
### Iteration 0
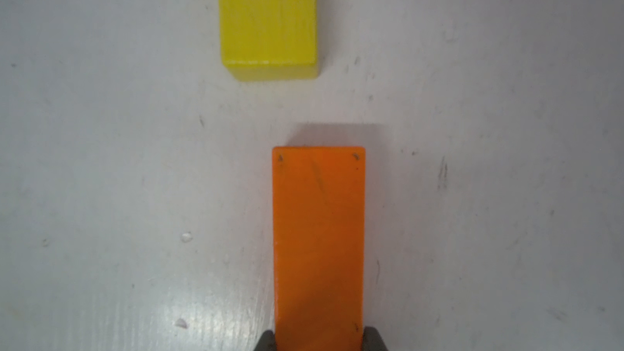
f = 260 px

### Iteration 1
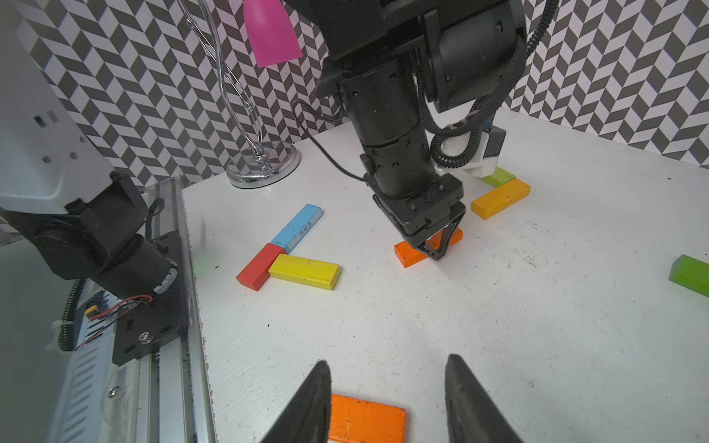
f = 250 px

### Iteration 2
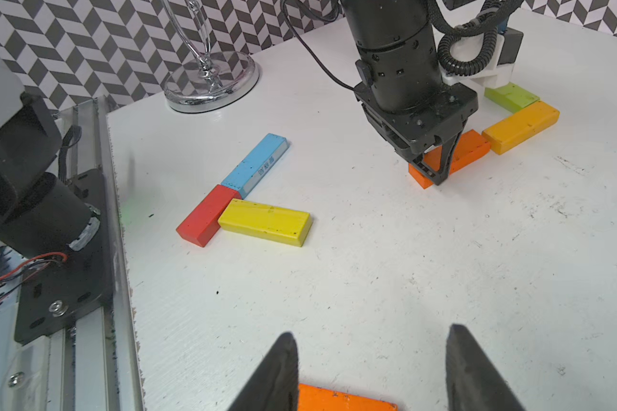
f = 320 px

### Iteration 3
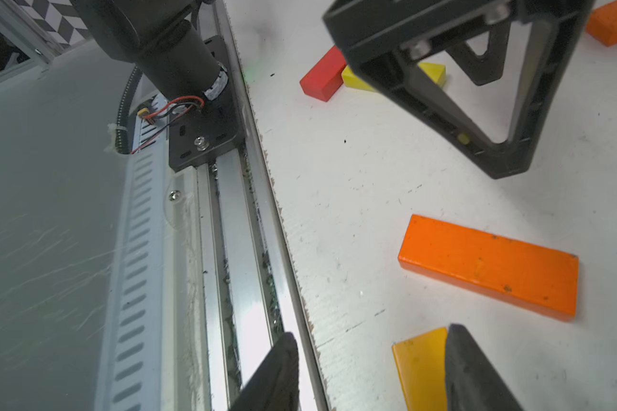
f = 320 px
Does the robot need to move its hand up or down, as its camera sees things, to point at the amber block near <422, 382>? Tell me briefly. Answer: Go down.
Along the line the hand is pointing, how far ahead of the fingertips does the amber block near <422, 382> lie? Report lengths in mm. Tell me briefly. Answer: 27 mm along the approach axis.
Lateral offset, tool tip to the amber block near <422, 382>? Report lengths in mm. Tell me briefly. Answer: It's 29 mm to the right.
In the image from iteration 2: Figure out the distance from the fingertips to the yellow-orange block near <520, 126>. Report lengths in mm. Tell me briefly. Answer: Looks like 328 mm.
